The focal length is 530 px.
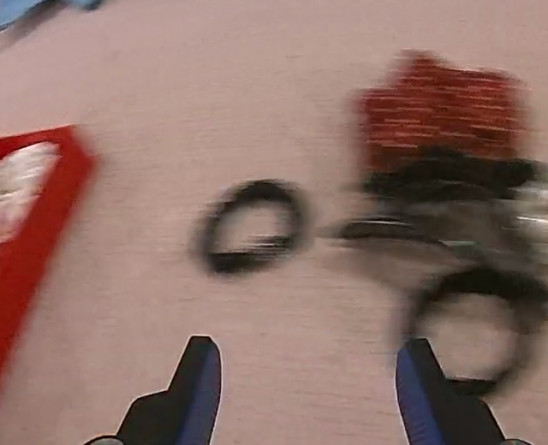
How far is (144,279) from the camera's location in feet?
0.892

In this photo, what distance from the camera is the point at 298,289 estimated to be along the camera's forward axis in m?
0.236

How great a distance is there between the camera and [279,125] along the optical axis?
0.303m

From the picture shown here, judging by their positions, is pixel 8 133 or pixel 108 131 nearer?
pixel 108 131

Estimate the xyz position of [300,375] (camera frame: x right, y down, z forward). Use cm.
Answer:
(1.1, 6.3, 21.1)

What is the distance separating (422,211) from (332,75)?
5.19 inches

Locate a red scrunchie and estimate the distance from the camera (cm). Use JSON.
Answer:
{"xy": [440, 115], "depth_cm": 21.9}

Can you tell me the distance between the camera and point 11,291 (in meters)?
0.271

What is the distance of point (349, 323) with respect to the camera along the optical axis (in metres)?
0.217

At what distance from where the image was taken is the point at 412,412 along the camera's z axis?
10.4 centimetres

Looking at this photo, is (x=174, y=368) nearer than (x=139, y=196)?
Yes

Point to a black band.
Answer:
[251, 226]

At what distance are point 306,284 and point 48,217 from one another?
16.9 cm

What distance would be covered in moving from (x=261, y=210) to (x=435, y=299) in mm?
104

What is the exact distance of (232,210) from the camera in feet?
0.910

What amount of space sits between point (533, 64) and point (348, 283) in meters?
0.165

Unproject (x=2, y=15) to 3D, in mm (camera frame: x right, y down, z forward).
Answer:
(-338, -250, 548)

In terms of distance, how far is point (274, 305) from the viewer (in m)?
0.236

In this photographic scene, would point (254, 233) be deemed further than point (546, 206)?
Yes
